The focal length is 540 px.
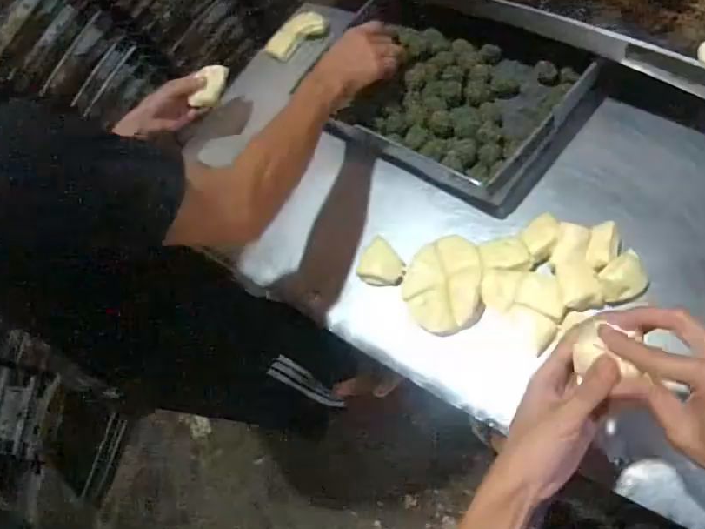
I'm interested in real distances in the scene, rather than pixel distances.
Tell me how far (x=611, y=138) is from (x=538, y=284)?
0.236 meters

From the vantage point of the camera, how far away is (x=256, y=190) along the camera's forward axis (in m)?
0.545

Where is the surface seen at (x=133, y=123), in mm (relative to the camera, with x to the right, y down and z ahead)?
(-366, -225, 793)

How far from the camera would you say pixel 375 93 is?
748 mm

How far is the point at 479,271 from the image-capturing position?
1.973 feet

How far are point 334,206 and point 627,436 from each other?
47.6 centimetres

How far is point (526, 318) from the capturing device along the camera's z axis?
0.576 metres

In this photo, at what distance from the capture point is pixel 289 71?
0.904 meters

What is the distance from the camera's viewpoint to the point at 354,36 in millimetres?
664

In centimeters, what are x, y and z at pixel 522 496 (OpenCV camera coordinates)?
(11.9, 17.1, 35.4)

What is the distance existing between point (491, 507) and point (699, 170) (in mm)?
500

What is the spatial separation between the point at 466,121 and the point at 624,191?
22.9cm

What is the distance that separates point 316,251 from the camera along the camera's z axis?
0.721 m

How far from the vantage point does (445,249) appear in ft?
2.073

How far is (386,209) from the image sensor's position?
2.298 ft

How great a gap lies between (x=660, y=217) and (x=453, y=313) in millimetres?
277

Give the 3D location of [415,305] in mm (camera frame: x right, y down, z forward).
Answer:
(74, 48, 624)
